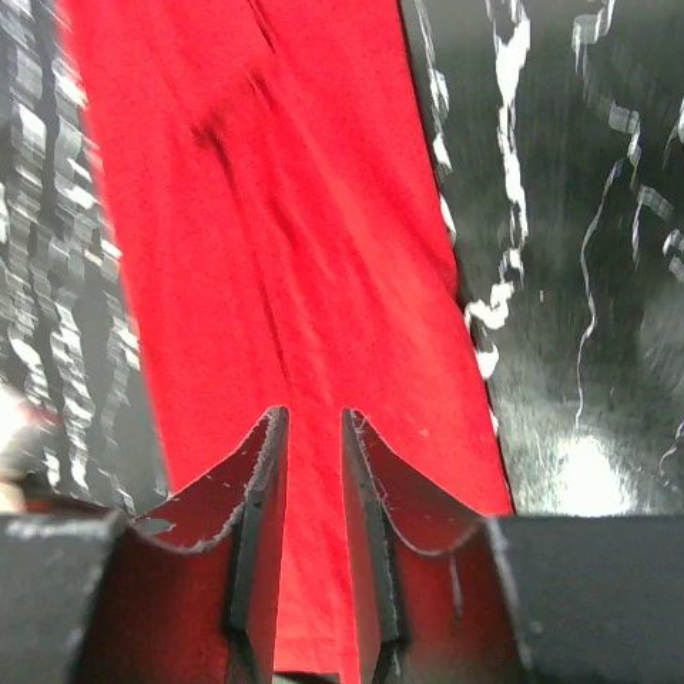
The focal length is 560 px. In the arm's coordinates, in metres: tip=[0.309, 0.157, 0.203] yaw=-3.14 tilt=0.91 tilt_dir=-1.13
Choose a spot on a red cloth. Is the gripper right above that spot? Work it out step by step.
Red cloth: at (289, 267)
Spot straight below the gripper: (472, 360)
Offset right in the image ≈ -0.113 m
Offset up in the image ≈ 0.055 m
Image right, in the arm's axes = (cos(yaw), sin(yaw)) = (cos(-3.14), sin(-3.14)) = (-1.000, -0.002)
Image up, in the arm's axes = (-sin(yaw), cos(yaw)) = (0.002, -1.000)
Move = offset right × image right + offset up × image up = -0.113 × (-1.000, -0.002) + 0.055 × (0.002, -1.000) = (0.113, -0.055) m
New position = tip + move = (0.309, 0.157) + (0.113, -0.055) = (0.422, 0.102) m
Length of the move = √(0.113² + (-0.055)²) = 0.126 m
Lined up (within 0.02 m)? 0.126 ≥ 0.02, so no
